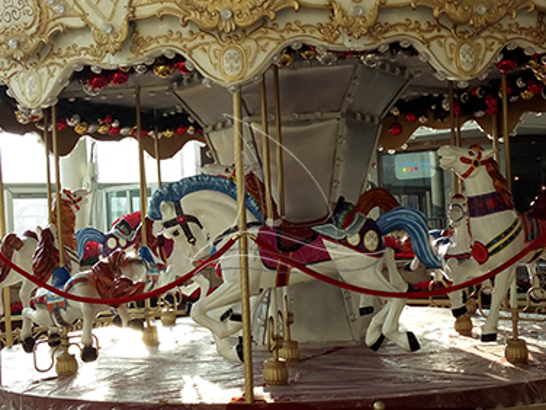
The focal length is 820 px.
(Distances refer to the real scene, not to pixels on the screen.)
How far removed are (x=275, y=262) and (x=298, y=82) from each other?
5.81 ft

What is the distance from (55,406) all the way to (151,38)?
2.51 m

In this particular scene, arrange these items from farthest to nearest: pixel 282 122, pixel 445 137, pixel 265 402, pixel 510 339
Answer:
pixel 445 137, pixel 282 122, pixel 510 339, pixel 265 402

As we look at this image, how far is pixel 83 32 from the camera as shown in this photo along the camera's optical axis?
5431 millimetres

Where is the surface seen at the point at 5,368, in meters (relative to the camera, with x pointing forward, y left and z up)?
(6.85, 2.21, -1.35)

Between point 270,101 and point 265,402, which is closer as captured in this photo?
point 265,402

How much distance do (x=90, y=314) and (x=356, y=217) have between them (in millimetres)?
2370

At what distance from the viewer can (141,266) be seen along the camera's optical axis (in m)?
6.96

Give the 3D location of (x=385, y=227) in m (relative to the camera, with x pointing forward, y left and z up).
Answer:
(6.24, -0.86, -0.17)

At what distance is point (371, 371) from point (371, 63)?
242cm

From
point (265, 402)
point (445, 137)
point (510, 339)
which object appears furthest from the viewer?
point (445, 137)

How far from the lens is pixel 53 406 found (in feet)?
18.2

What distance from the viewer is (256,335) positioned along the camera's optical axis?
7308mm

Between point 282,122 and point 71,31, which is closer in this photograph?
point 71,31

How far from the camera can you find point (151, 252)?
23.0 feet

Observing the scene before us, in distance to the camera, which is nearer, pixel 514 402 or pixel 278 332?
pixel 514 402

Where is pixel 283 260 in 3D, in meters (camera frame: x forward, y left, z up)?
(5.83, -0.08, -0.40)

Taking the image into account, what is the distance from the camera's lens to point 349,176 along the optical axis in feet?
24.2

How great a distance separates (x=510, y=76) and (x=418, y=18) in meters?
3.50

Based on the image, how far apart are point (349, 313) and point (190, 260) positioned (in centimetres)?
151

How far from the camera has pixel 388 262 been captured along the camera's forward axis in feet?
20.7

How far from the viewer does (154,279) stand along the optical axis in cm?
760

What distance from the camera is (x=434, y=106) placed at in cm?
948
